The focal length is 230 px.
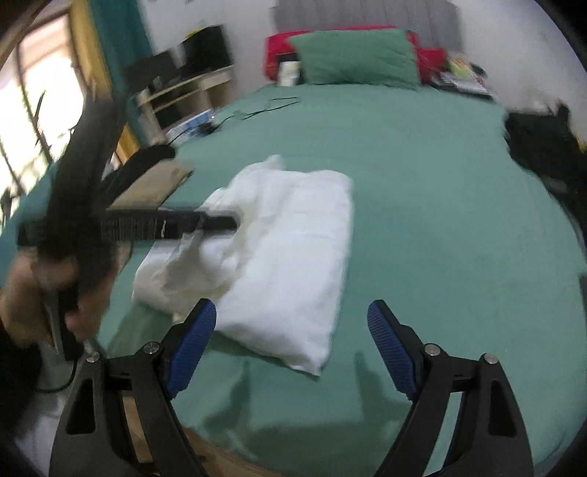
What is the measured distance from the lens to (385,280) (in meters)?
0.198

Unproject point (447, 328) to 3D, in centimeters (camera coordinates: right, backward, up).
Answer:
(13.3, -15.0, -7.2)

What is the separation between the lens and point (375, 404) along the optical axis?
4.95 inches

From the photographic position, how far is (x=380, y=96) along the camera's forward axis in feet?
2.238

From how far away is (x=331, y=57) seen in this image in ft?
2.782

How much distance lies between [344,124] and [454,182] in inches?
12.50

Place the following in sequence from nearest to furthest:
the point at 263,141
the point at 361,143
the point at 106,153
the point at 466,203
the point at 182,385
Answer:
the point at 182,385, the point at 106,153, the point at 466,203, the point at 361,143, the point at 263,141

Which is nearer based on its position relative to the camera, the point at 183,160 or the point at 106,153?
the point at 106,153

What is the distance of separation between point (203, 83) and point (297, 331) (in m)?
1.912

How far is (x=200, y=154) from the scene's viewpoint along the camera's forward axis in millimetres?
545

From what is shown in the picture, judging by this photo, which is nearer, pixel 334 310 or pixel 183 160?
pixel 334 310

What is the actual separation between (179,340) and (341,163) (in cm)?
35.4

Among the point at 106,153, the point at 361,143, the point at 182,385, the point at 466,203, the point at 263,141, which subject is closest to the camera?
the point at 182,385

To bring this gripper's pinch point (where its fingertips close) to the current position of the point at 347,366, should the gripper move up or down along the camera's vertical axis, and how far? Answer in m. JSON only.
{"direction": "down", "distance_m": 0.059}

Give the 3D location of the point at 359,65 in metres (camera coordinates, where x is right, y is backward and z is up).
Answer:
(0.332, -0.812, 0.867)

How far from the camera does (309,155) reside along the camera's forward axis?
0.397 m

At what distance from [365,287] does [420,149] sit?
322mm

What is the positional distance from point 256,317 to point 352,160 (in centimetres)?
31.0

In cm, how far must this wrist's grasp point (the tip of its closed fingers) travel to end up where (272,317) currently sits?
2.8

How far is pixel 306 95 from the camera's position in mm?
836

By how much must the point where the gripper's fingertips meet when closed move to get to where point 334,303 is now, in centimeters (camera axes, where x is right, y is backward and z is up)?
(3.2, -4.0, -1.0)

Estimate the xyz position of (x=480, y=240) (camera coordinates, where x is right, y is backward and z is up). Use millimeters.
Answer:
(222, -197, 3)

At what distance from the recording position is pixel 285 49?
39.50 inches

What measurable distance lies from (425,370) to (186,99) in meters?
2.172

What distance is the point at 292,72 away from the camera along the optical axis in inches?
41.71

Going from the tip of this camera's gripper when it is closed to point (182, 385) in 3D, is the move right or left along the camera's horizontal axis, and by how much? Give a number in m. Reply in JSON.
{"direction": "left", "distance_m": 0.042}

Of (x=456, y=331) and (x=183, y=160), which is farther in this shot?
(x=183, y=160)
